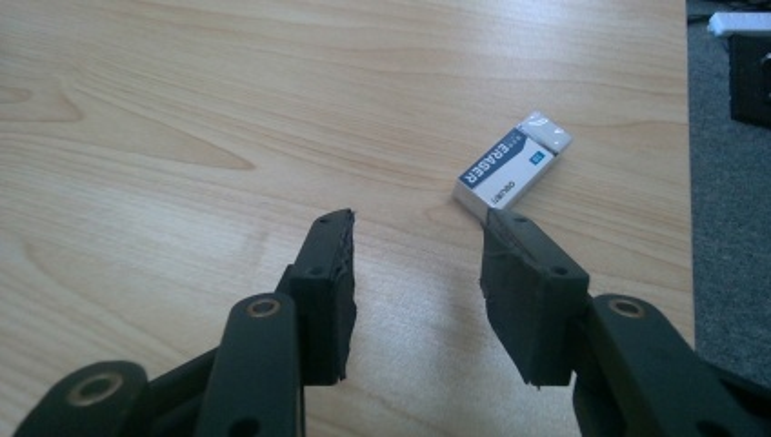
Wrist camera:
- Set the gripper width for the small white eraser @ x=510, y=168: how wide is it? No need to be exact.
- 2 cm
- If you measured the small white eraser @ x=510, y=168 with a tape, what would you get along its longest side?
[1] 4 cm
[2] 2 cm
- [1] 4 cm
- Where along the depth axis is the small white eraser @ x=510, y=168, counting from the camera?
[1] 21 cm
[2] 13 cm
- [2] 13 cm
